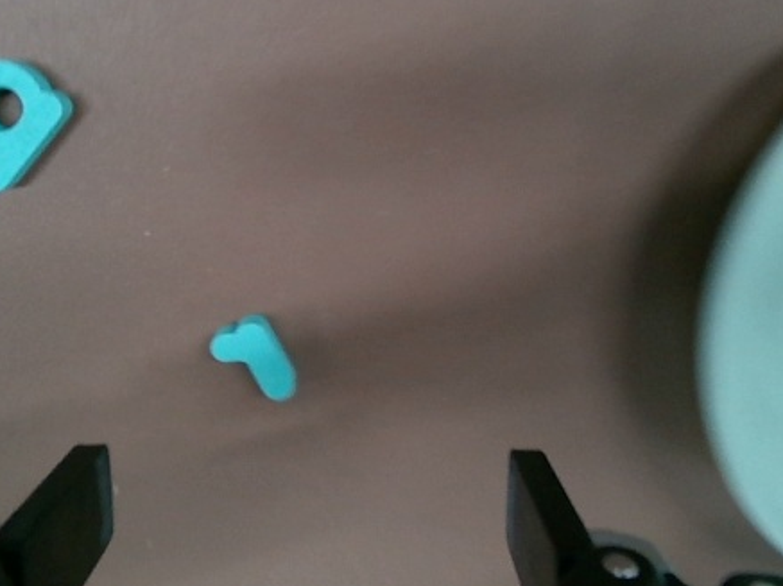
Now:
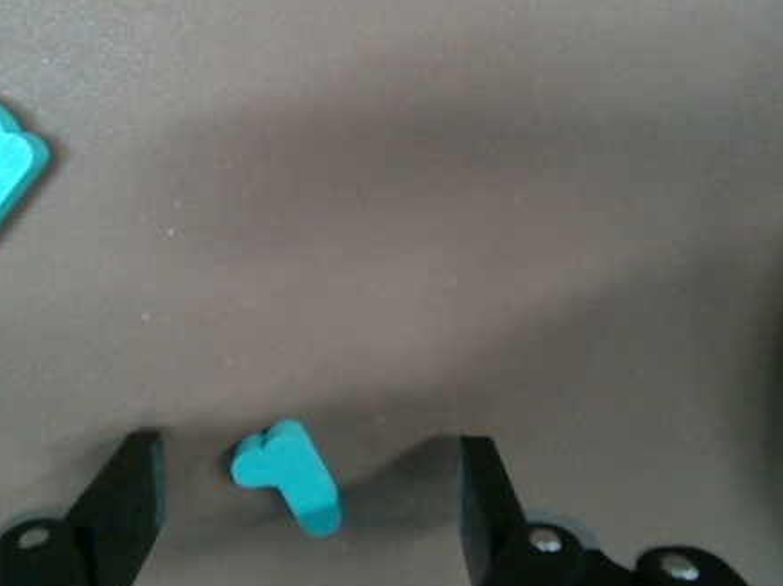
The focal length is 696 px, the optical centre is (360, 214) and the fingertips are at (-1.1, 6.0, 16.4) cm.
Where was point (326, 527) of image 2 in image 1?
[284, 393]
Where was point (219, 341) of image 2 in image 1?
[203, 253]
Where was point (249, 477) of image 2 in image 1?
[224, 354]
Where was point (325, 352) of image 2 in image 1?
[285, 262]
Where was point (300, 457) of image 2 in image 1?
[263, 339]
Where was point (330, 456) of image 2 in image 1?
[288, 340]
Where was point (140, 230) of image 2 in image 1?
[142, 167]
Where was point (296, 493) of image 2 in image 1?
[260, 369]
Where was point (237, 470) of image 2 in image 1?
[214, 348]
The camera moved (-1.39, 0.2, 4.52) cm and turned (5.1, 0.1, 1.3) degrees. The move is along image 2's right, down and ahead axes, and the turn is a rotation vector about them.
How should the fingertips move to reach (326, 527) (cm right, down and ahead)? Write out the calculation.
Match in image 1: (284, 393)
Lens distortion: small
Corrected for the turn = (284, 393) rotated by (-5.1, -0.1, -1.3) degrees = (286, 463)
Parallax in y = 463 - 527 = -64 px
Pixels from centre = 463 - 214 = 249 px
Depth = (focal length * move down - pixels from centre * move ahead) / parallax = (696 * 0.2 - 249 * 4.52) / (-64) = (139.2 - 1125.48) / (-64) = -986.28 / (-64) = 15.4 cm
Right of the camera = (x - centre x) * depth / focal length = (326 - 360) * 15.4 / 696 = -0.8 cm
Down from the camera = (y - centre y) * depth / focal length = (527 - 214) * 15.4 / 696 = 6.9 cm
Offset = (right, down, depth) - fingertips = (-0.8, 6.9, 15.4) - (-1.1, 6.0, 16.4) = (0.3, 0.9, -1.0) cm
Between the fingers? yes
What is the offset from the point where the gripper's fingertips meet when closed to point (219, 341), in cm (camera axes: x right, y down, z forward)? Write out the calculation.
Match in image 1: (203, 253)
Lens distortion: small
Corrected for the turn = (203, 253) rotated by (-5.1, -0.1, -1.3) degrees = (202, 319)
Parallax in y = 319 - 341 = -22 px
Pixels from centre = 319 - 214 = 105 px
Depth = (focal length * move down - pixels from centre * move ahead) / parallax = (696 * 0.2 - 105 * 4.52) / (-22) = (139.2 - 474.6) / (-22) = -335.4 / (-22) = 15.2 cm
Right of the camera = (x - centre x) * depth / focal length = (219 - 360) * 15.2 / 696 = -3.1 cm
Down from the camera = (y - centre y) * depth / focal length = (341 - 214) * 15.2 / 696 = 2.8 cm
Offset = (right, down, depth) - fingertips = (-3.1, 2.8, 15.2) - (-1.1, 6.0, 16.4) = (-2.0, -3.2, -1.2) cm
Between the fingers? no
